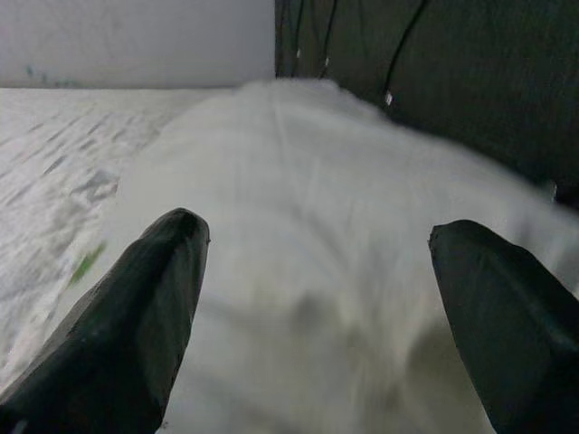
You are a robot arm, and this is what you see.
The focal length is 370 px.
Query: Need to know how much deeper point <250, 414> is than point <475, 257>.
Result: About 5.9cm.
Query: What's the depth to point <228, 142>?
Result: Around 31.2cm.
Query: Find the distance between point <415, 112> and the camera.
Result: The camera is 38.2cm from point <415, 112>.
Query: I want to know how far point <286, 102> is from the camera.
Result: The depth is 40.8cm.
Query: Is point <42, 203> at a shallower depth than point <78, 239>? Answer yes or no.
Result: No
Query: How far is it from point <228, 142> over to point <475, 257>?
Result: My estimate is 25.9cm.
